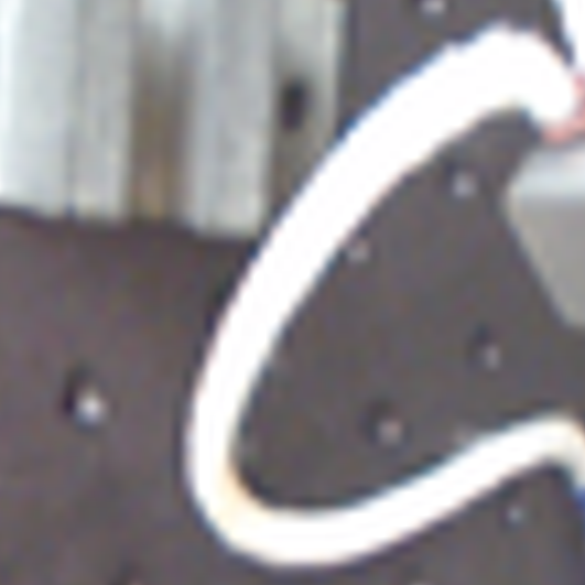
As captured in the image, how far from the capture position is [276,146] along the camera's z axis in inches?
6.67

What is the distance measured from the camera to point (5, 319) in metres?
0.150

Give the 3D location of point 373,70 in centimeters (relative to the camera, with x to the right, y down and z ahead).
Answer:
(1.3, -2.7, 18.2)

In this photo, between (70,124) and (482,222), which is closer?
(70,124)

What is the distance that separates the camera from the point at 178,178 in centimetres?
15.3

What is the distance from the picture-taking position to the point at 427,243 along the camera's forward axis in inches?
7.50

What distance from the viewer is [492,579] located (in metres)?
0.205

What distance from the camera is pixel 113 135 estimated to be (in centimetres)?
12.8

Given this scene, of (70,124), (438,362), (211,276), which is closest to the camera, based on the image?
(70,124)

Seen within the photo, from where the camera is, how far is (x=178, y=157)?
6.01 inches

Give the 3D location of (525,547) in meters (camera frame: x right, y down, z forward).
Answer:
(0.043, 0.036, 0.209)

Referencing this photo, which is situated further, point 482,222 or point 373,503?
point 482,222

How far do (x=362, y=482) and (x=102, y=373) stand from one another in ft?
0.160

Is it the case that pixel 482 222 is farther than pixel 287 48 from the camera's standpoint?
Yes

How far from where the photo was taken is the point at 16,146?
0.140 metres

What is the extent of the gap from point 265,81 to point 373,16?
1.88 inches

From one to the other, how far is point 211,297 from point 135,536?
0.029 meters

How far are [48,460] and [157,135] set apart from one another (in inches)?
1.46

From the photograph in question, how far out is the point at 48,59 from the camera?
5.18 inches

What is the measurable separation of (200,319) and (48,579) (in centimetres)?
3.6

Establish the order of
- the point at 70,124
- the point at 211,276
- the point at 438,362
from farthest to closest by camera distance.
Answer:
the point at 438,362 → the point at 211,276 → the point at 70,124

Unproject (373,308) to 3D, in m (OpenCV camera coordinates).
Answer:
(0.013, 0.002, 0.185)

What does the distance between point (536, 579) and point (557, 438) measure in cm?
2.4
